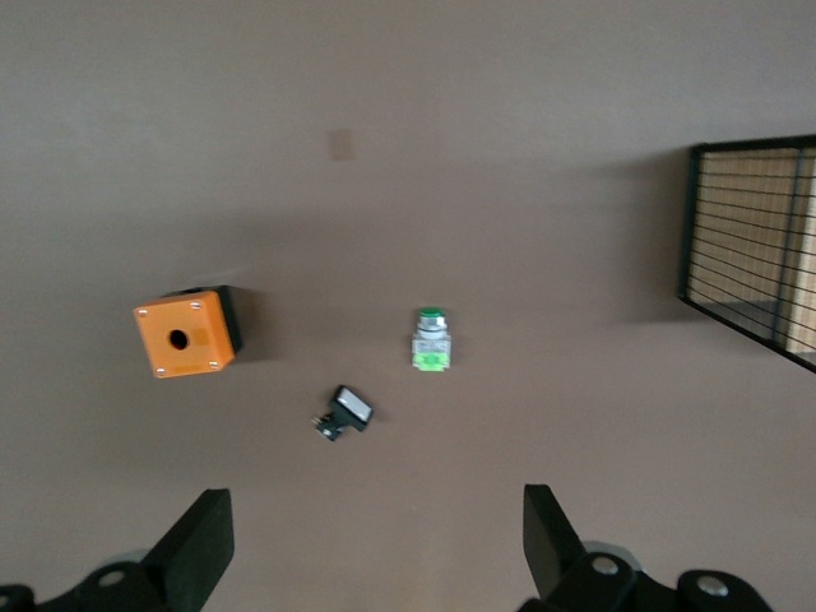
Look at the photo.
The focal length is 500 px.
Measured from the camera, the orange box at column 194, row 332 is 19 inches away.
